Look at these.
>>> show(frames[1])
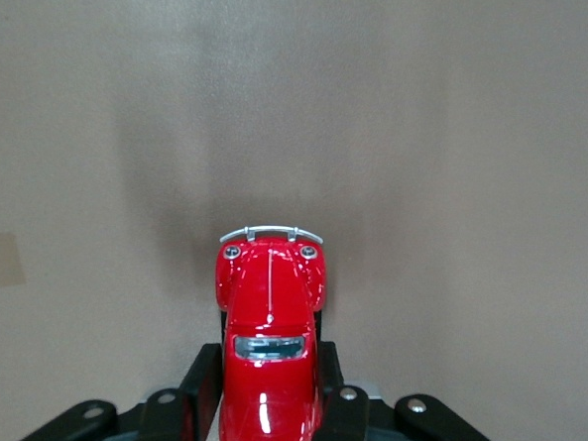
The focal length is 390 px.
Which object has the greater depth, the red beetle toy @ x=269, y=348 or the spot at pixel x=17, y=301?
The spot at pixel x=17, y=301 is further away.
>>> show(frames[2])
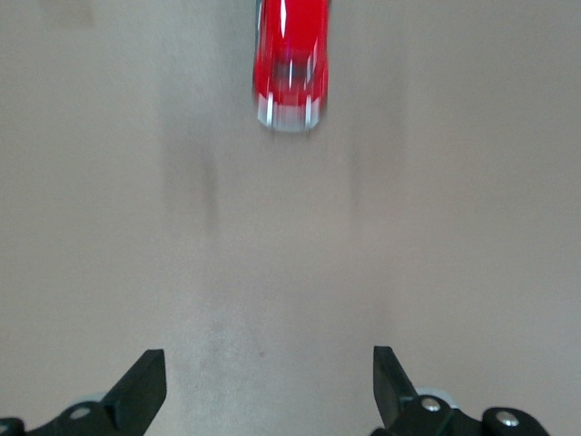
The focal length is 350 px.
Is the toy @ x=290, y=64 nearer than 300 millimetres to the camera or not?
Yes
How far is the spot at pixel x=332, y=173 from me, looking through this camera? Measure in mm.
Its depth is about 235 millimetres.
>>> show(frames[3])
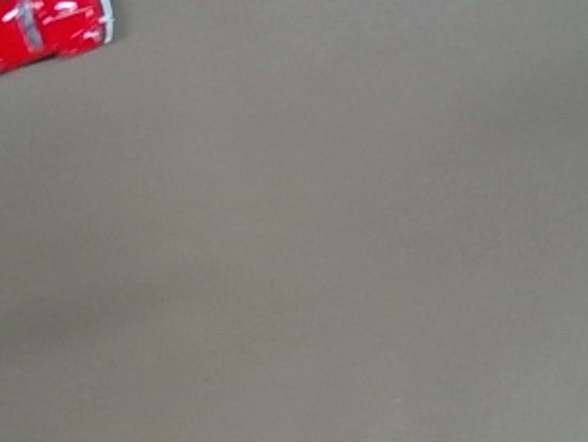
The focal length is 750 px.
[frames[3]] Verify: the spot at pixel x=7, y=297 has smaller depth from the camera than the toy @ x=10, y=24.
No
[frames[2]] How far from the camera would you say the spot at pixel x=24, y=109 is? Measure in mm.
Roughly 211 millimetres from the viewpoint.
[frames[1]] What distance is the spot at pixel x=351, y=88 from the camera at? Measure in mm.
Looks like 164 millimetres.
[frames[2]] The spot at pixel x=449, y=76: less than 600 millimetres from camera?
Yes
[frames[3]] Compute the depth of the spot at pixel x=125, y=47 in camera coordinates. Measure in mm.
Around 450 millimetres.
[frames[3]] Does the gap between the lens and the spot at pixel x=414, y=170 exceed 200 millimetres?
Yes
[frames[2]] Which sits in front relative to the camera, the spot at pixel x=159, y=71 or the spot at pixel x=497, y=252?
the spot at pixel x=159, y=71
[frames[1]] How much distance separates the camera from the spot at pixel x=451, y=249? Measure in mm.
I'd say 178 millimetres.
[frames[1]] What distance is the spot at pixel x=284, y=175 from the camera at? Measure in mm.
Estimated at 168 millimetres.
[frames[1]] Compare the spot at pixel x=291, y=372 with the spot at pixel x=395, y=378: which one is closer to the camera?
Pretty sure it's the spot at pixel x=291, y=372.
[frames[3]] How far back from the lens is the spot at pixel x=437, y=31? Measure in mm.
The depth is 476 millimetres.
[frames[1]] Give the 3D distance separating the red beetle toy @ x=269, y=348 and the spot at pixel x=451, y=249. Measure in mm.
approx 98 millimetres
